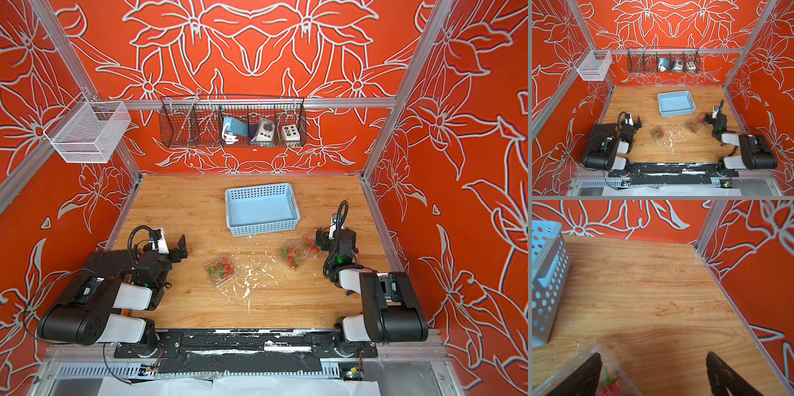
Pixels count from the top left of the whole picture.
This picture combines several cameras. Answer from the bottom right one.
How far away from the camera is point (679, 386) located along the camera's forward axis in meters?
0.156

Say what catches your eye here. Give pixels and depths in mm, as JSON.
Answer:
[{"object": "red strawberry", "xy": [608, 388], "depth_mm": 136}, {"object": "basket", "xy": [542, 294], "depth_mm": 143}]

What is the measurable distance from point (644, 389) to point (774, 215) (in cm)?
38.3

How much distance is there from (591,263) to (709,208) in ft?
1.480

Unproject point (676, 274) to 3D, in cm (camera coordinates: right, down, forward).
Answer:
(3.7, -6.2, 31.2)

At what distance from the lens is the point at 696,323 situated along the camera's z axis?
227 millimetres

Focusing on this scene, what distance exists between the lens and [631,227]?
407 mm

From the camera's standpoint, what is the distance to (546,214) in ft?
1.056

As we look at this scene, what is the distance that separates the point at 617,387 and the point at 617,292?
0.153 m

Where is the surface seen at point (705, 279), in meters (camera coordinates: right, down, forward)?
(0.122, -0.052, 0.332)

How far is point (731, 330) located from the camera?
0.239 meters

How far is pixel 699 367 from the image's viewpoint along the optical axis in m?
0.178

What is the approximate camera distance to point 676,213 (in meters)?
0.410

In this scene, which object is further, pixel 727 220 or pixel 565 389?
pixel 727 220

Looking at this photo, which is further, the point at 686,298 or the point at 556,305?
the point at 686,298

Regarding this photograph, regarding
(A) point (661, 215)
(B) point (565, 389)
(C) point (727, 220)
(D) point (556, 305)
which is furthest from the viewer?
(A) point (661, 215)

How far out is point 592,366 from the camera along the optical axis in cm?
7.9

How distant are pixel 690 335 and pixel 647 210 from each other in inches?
16.09
